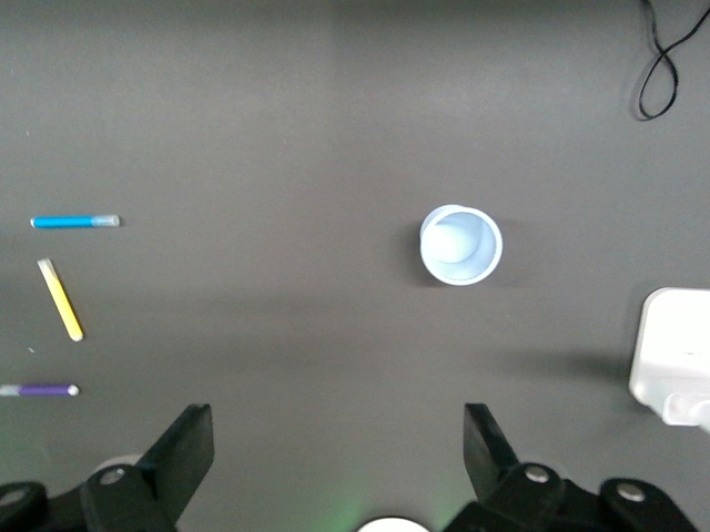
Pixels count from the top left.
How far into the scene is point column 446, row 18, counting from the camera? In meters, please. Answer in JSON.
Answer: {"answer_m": 0.526}
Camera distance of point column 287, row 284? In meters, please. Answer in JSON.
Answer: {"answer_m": 0.617}
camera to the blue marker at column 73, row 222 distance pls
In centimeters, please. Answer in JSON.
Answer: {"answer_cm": 62.2}
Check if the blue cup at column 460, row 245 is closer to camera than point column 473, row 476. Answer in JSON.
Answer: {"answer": false}
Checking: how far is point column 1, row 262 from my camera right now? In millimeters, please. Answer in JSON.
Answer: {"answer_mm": 654}
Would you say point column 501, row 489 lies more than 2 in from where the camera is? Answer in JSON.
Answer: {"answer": true}
